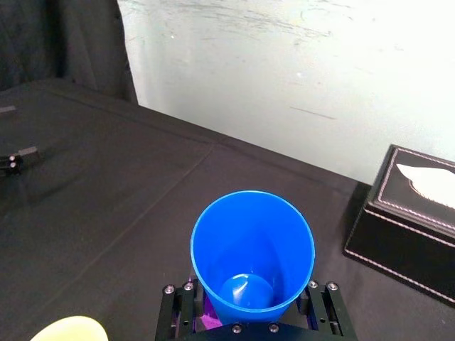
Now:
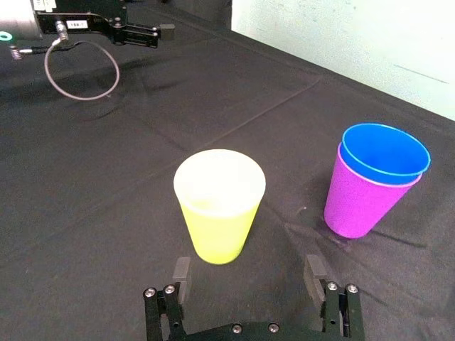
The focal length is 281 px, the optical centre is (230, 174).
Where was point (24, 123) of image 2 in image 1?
out of view
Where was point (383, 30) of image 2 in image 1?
[272, 78]
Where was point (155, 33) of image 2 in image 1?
[13, 164]
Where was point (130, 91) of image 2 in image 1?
[11, 207]
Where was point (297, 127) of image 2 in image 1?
[187, 216]
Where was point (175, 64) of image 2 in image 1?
[65, 158]
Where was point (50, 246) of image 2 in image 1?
out of view
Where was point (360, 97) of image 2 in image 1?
[249, 163]
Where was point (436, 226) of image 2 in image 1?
hidden
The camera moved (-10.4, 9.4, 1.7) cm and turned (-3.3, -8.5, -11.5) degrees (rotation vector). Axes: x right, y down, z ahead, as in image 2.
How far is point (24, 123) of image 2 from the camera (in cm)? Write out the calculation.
In image 1: out of view, so can't triangulate
Estimated depth ≈ 36.6 cm
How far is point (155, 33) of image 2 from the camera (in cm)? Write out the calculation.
In image 1: (13, 164)
Lens distortion: small
Corrected for the turn = (13, 164) rotated by (3.3, 8.5, 11.5) degrees = (79, 114)
Parallax in y = 114 - 33 = 81 px
Pixels from centre = 114 - 174 = -60 px
Depth = (focal length · move down - pixels from centre · move ahead) / parallax = (281 · 9.4 - (-60) · 1.7) / 81 = (2641.4 - (-102)) / 81 = 2743.4 / 81 = 33.9 cm
